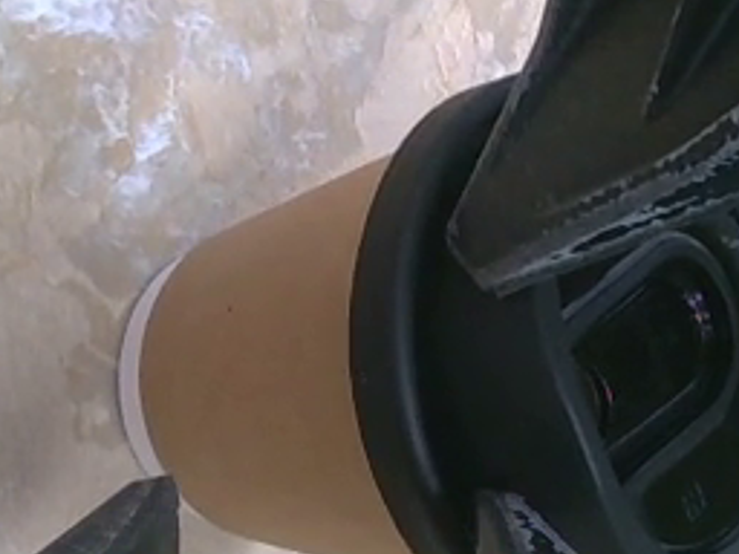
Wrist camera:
What's farther from the viewpoint: the spot at (420, 134) or the spot at (648, 209)?
=> Looking at the spot at (420, 134) and the spot at (648, 209), the one further back is the spot at (420, 134).
the spot at (350, 538) further from lens than the spot at (64, 223)
Return a boolean.
=> False
Depth estimate for the spot at (116, 552), please. Give it in cm.
=> The spot at (116, 552) appears at a camera distance of 11.3 cm.
What is the distance between the camera and the spot at (394, 96) in cm?
=> Along the camera's viewing axis, the spot at (394, 96) is 28.9 cm out.
Determine the distance from the spot at (33, 21) to the spot at (116, 552). Give it in cm.
=> The Euclidean distance from the spot at (33, 21) to the spot at (116, 552) measures 14.1 cm.
I want to know how far the spot at (33, 21) is from the camera. Give it in cm.
=> The camera sees the spot at (33, 21) at a depth of 22.4 cm.
Could you work out the distance between the spot at (420, 134) and the spot at (64, 223) in cm?
=> distance from the spot at (420, 134) to the spot at (64, 223) is roughly 9.2 cm
